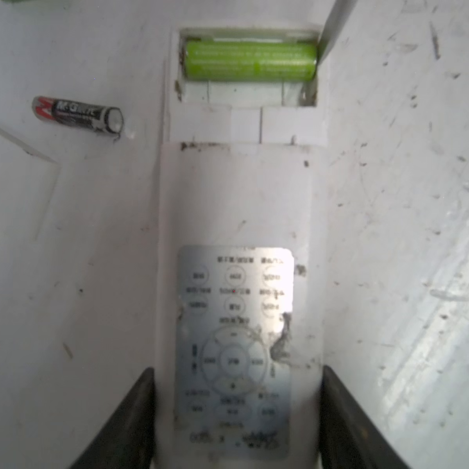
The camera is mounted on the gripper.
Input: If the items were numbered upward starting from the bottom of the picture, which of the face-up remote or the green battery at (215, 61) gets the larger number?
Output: The green battery.
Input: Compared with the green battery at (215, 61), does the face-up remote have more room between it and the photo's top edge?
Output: Yes.
